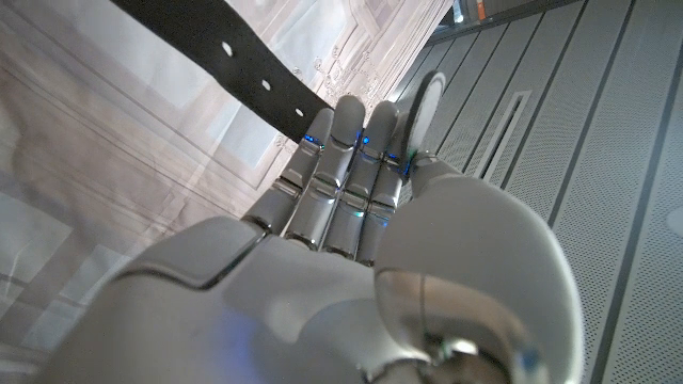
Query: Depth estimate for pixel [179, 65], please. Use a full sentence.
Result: The distance between the lens and pixel [179, 65] is 0.31 metres.
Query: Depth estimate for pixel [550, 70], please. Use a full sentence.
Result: The distance between the lens and pixel [550, 70] is 1.29 metres.
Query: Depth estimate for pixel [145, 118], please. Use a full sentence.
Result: The distance between the lens and pixel [145, 118] is 0.30 metres.
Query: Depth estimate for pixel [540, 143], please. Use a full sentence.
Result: The distance between the lens and pixel [540, 143] is 1.09 metres.
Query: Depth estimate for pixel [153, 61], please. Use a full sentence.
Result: The distance between the lens and pixel [153, 61] is 0.29 metres.
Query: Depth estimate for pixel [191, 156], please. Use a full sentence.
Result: The distance between the lens and pixel [191, 156] is 0.34 metres.
